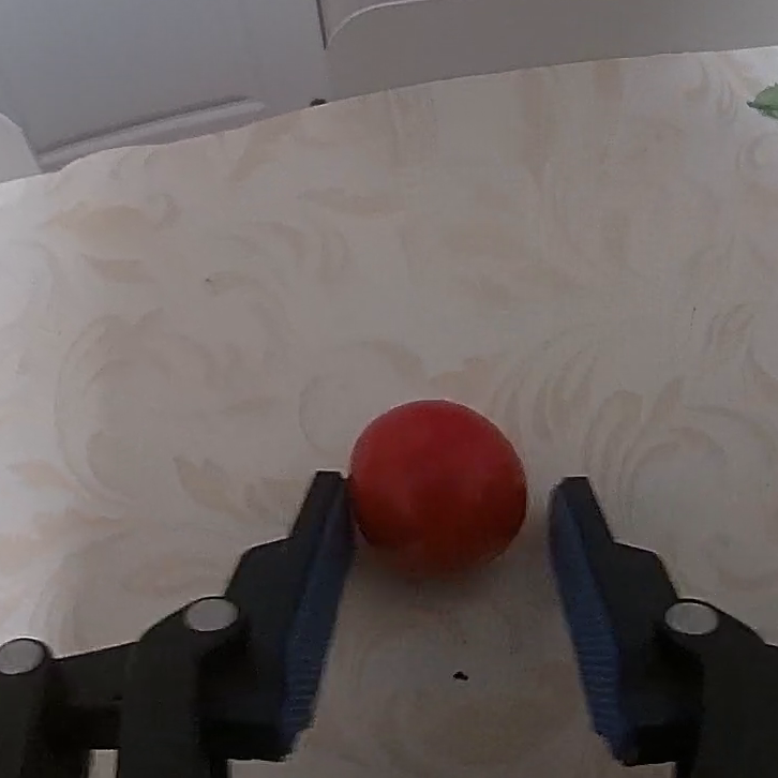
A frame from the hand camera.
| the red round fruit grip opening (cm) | 3.1 |
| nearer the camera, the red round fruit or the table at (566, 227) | red round fruit |
